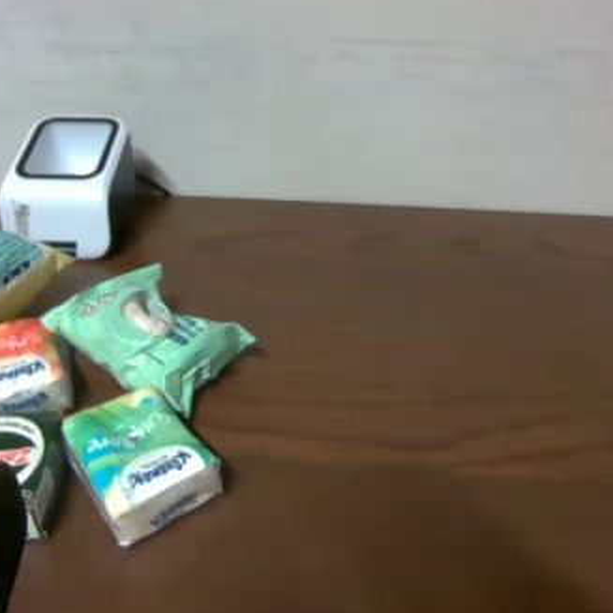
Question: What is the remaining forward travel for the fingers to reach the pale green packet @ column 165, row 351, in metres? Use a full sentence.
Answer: The approach depth from the fingertips to the pale green packet @ column 165, row 351 is about 0.222 m.

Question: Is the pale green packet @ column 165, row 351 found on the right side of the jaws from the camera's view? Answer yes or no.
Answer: No.

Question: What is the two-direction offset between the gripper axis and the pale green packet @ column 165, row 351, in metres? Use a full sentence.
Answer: To line the gripper up with the pale green packet @ column 165, row 351 in its own frame, it should move 0.090 m to the left and 0.097 m down.

